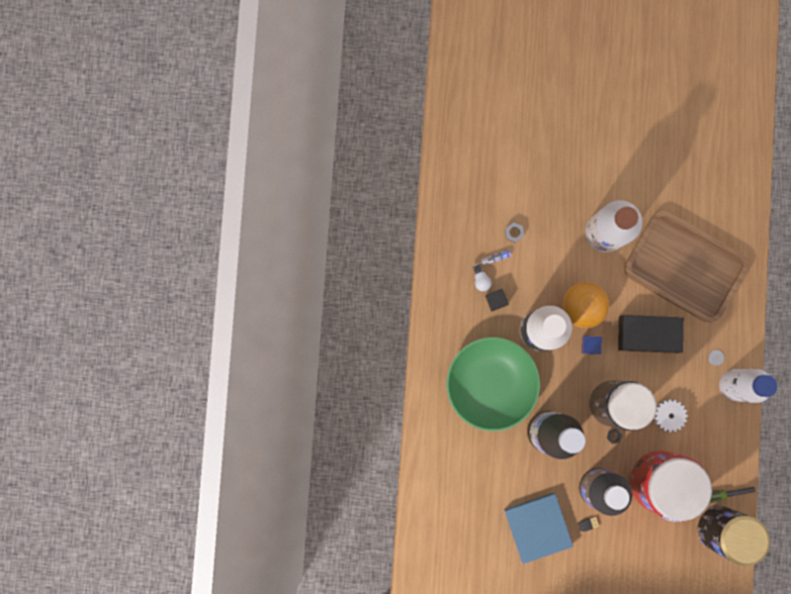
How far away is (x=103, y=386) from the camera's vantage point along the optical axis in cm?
246.2

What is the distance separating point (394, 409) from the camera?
2.458 meters

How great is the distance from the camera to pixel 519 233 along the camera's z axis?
5.260 ft

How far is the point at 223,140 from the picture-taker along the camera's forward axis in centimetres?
250.2

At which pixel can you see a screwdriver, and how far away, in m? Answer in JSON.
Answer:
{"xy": [725, 494], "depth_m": 1.563}

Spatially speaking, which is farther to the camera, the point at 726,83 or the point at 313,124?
the point at 313,124

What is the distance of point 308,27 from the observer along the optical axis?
5.694 ft

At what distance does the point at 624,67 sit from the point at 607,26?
68mm

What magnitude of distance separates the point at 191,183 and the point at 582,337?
1216 millimetres

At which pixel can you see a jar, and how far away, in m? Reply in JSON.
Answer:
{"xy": [670, 485], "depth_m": 1.461}

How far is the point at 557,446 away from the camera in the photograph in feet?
4.621

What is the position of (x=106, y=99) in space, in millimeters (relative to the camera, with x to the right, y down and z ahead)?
(-668, -456, 2509)

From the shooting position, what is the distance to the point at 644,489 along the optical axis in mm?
1484

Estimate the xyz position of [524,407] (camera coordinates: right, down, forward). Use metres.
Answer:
(0.186, 0.159, 1.567)

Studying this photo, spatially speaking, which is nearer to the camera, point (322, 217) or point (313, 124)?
point (313, 124)

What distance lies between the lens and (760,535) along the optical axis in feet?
4.770

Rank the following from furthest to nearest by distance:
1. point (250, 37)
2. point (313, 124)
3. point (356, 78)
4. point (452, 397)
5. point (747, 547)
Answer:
point (356, 78) > point (313, 124) > point (452, 397) > point (747, 547) > point (250, 37)

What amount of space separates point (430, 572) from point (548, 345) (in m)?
0.379

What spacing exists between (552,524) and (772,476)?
1093 mm
